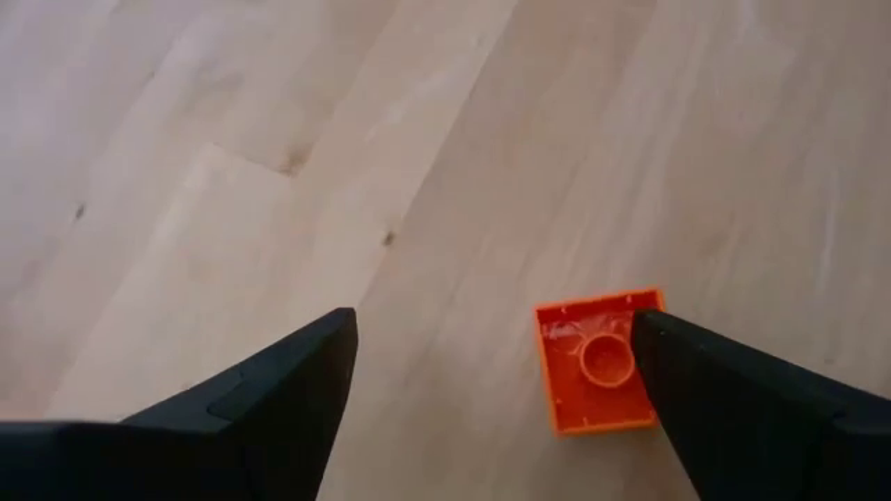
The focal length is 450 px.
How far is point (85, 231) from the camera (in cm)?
18.0
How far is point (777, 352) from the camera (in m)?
0.121
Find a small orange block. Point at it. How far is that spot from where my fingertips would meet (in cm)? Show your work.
Where the fingertips would meet: pixel (491, 334), depth: about 11.0 cm
Small orange block: pixel (599, 398), depth: about 11.0 cm
Ahead = object depth - fingertip depth = 11.0 - 11.0 = 0.0 cm
Right of the fingertips: about 2.7 cm
Down from the fingertips: about 1.6 cm
Distance = sqrt(ahead^2 + right^2 + down^2) = sqrt(0.0^2 + 2.7^2 + 1.6^2) = 3.1 cm
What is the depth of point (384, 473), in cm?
13.2
